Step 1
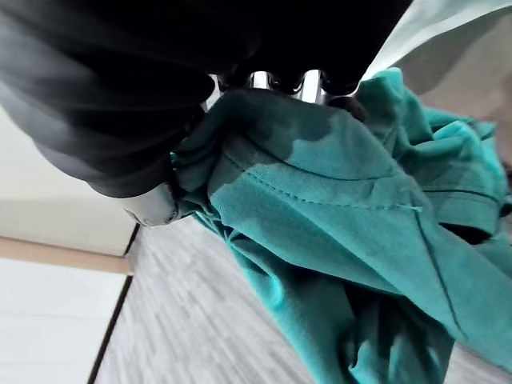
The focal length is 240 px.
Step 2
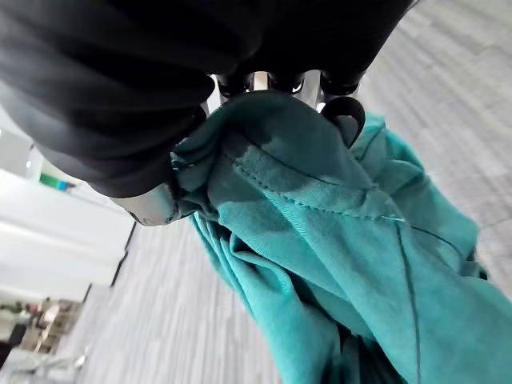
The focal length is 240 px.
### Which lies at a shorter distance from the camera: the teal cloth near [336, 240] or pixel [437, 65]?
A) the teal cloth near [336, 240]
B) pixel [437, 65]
A)

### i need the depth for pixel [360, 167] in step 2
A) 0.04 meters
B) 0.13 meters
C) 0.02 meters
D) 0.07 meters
D)

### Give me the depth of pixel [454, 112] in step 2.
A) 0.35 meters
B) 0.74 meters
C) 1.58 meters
B)

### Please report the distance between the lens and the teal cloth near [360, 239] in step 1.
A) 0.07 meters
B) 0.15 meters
A)

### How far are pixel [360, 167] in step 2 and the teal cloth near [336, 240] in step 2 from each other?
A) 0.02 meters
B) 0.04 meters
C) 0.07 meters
A)

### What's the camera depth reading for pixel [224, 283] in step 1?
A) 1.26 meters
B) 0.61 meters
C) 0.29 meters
A)

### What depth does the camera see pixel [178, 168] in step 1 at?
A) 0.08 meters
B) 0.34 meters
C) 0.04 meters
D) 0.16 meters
A)

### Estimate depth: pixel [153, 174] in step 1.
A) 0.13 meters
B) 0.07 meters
B)

